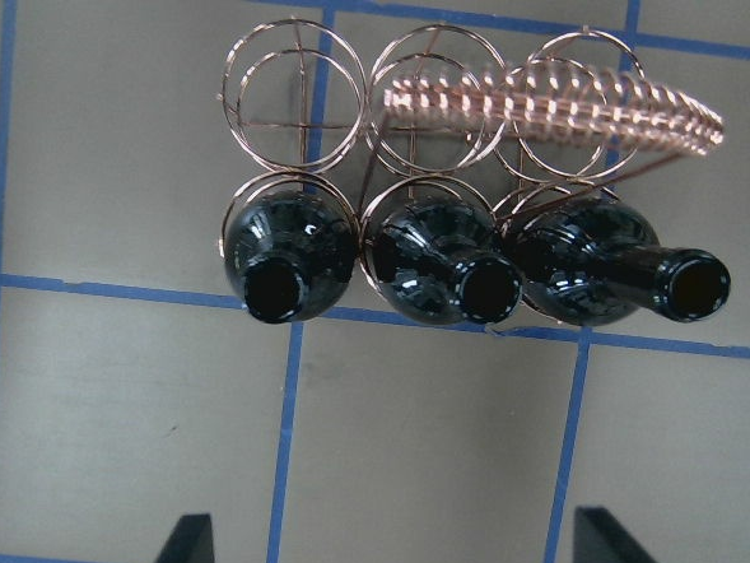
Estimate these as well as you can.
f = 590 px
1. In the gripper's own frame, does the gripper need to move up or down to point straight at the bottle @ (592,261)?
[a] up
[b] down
[a] up
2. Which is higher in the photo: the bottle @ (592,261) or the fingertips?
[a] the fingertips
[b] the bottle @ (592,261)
[b] the bottle @ (592,261)
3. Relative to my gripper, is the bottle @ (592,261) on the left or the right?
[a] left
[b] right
[b] right
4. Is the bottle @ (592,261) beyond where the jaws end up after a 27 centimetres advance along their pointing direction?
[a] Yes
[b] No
[b] No
